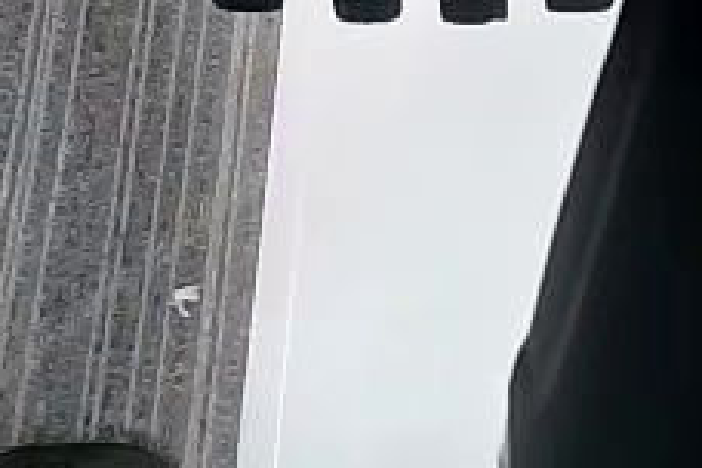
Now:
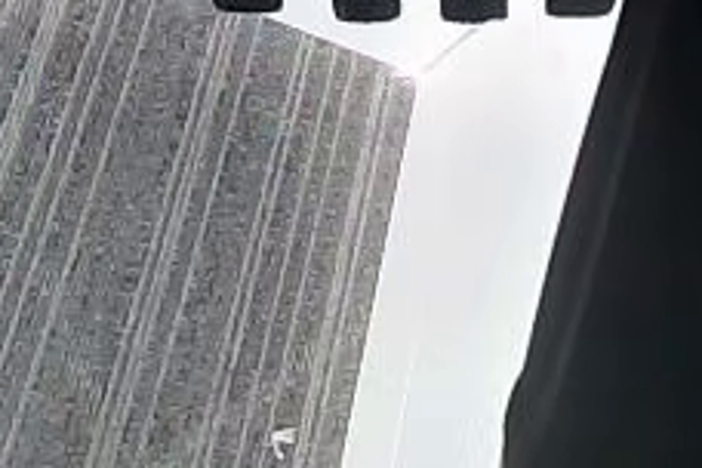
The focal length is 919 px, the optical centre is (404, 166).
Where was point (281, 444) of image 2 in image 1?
[185, 303]
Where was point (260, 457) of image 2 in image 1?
[164, 317]
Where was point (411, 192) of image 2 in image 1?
[293, 30]
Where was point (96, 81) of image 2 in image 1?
out of view
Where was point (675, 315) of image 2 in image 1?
on the gripper
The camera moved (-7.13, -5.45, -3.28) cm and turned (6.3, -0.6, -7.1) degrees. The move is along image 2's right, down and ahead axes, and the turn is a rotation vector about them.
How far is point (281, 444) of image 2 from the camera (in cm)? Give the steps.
In image 1: (185, 303)
Lens distortion: small
With the camera's turn undone = (185, 303) rotated by (-6.3, 0.6, 7.1) degrees = (169, 379)
Disparity in x = 169 − 281 = -112 px
Pixels from centre = 169 − 404 = -235 px
Depth = (focal length × move right − pixels from centre × move ahead) / disparity = (919 × (-7.13) − (-235) × (-3.28)) / (-112) = (-6552.47 − 770.8) / (-112) = -7323.27 / (-112) = 65.4 cm
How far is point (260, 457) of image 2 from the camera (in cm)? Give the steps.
In image 1: (164, 317)
Lens distortion: small
With the camera's turn undone = (164, 317) rotated by (-6.3, 0.6, 7.1) degrees = (145, 391)
Disparity in x = 145 − 260 = -115 px
Pixels from centre = 145 − 404 = -259 px
Depth = (focal length × move right − pixels from centre × move ahead) / disparity = (919 × (-7.13) − (-259) × (-3.28)) / (-115) = (-6552.47 − 849.52) / (-115) = -7401.99 / (-115) = 64.4 cm
